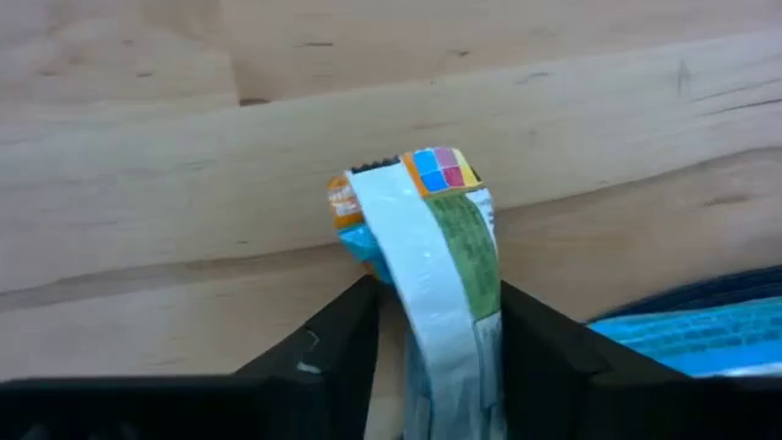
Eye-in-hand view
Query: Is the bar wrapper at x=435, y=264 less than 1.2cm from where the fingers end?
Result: nope
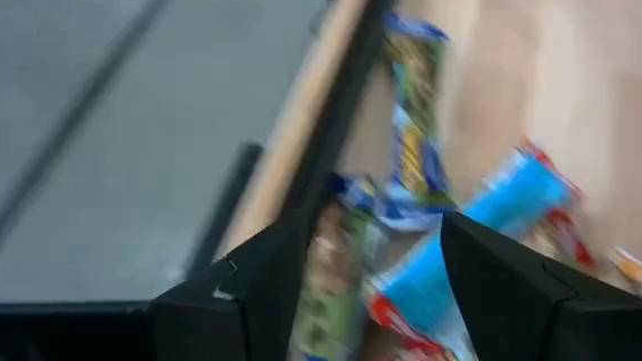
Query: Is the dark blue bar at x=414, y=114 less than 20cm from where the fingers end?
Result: yep
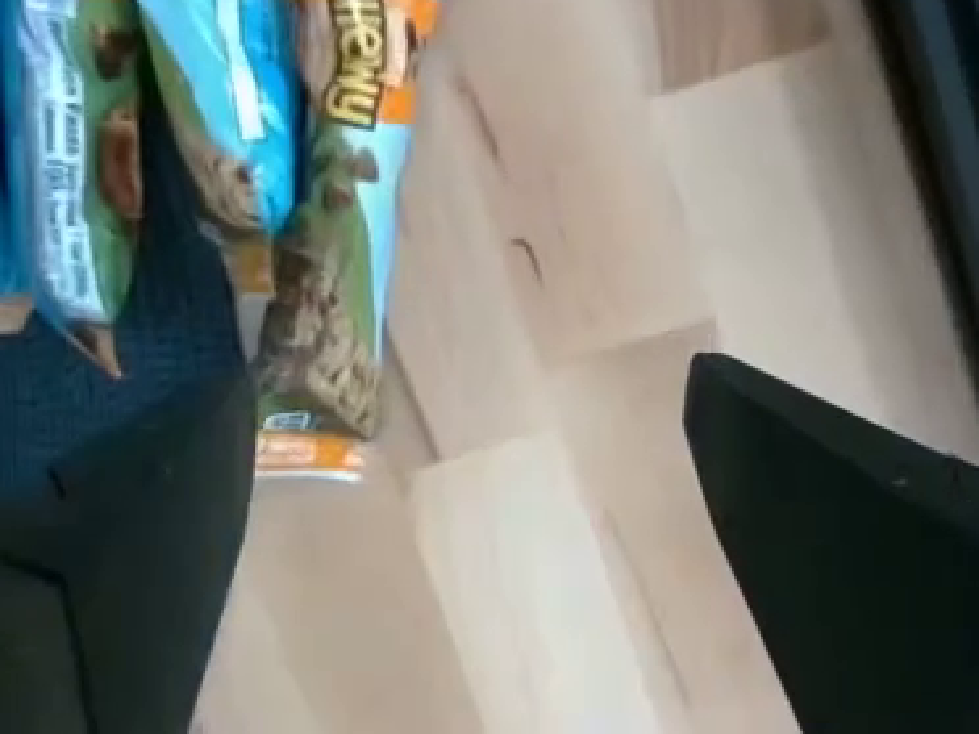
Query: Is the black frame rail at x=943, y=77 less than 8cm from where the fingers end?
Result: nope
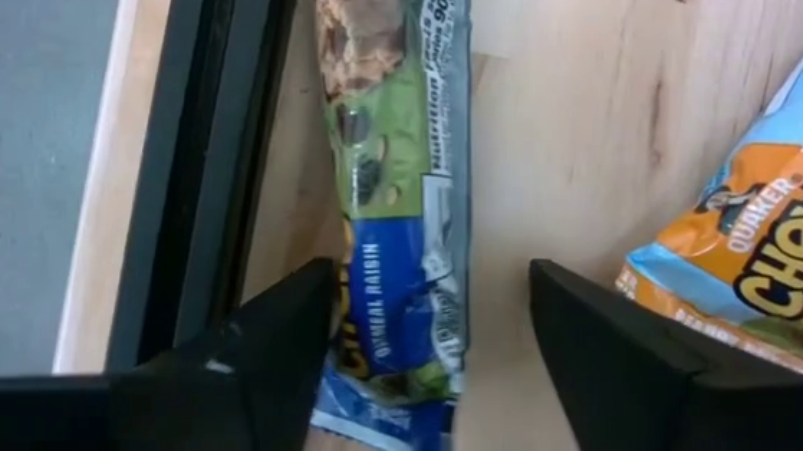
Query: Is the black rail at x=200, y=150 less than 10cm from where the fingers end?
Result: yep
